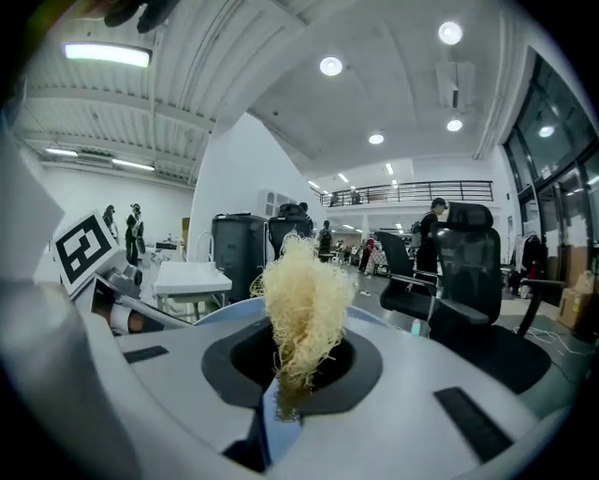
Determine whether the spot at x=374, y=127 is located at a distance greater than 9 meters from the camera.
no

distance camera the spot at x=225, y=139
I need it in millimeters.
I'd estimate 1540 millimeters.

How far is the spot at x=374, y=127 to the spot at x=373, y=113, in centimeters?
Around 54.6 centimeters, point to point.

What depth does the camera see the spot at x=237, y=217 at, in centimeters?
Looks like 136.8 centimeters.

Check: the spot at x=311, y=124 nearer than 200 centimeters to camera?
no

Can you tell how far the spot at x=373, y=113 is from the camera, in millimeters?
The camera is 3505 millimeters from the spot at x=373, y=113.

